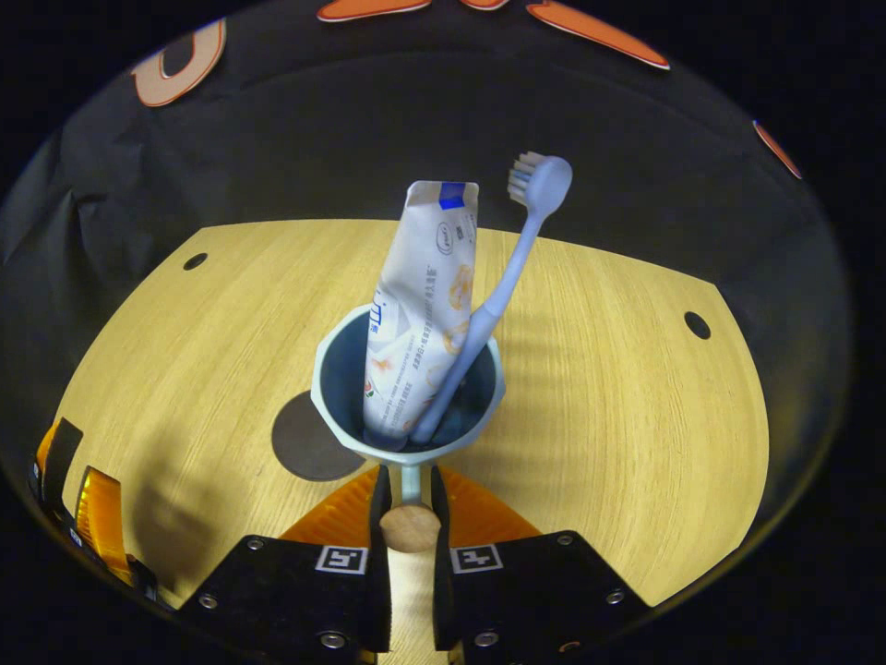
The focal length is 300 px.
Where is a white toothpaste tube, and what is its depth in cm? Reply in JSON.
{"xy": [421, 310], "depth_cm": 10.1}
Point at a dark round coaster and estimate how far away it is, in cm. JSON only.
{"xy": [314, 455], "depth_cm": 21.5}
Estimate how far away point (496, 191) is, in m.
0.33
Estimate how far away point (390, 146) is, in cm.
29.3
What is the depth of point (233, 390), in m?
0.26
